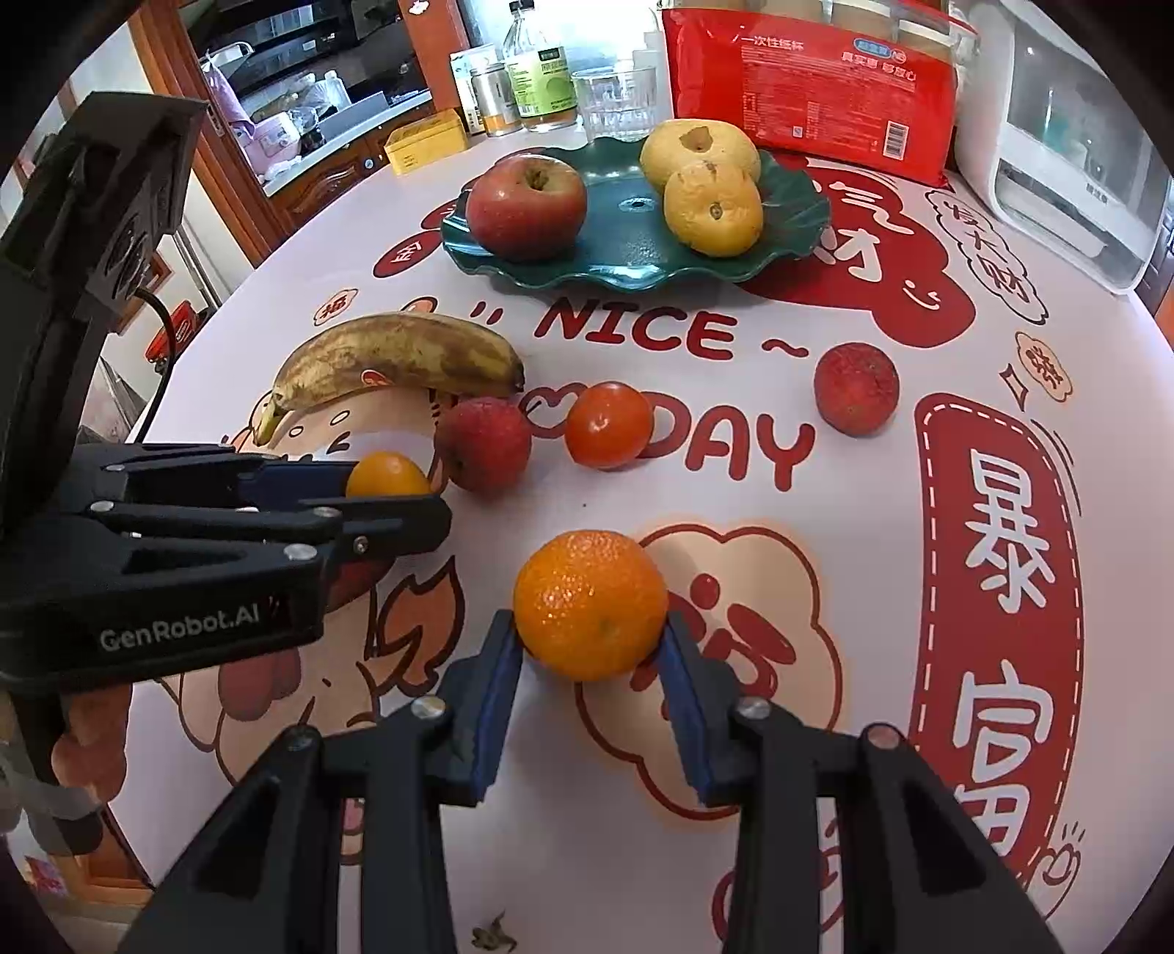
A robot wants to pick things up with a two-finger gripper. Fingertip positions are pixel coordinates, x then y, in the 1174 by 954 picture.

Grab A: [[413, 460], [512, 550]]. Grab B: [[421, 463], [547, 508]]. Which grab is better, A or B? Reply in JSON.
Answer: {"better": "B", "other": "slips"}

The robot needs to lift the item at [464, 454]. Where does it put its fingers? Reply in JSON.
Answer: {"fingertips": [[432, 504], [558, 426]]}

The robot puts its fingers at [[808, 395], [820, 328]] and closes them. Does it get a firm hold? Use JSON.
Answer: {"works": false, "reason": "finger_hits_object"}

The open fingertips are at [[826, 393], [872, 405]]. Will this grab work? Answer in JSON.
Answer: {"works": false, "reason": "too_narrow"}

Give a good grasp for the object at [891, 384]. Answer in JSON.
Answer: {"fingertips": [[787, 370], [910, 437]]}

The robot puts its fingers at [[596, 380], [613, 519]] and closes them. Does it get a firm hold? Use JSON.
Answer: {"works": true}

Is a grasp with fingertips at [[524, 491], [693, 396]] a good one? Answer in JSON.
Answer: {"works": false, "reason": "blocked"}

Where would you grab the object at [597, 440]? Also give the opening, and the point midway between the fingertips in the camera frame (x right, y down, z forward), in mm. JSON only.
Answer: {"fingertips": [[611, 370], [613, 534]], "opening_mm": 71, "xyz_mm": [8, -22, 157]}

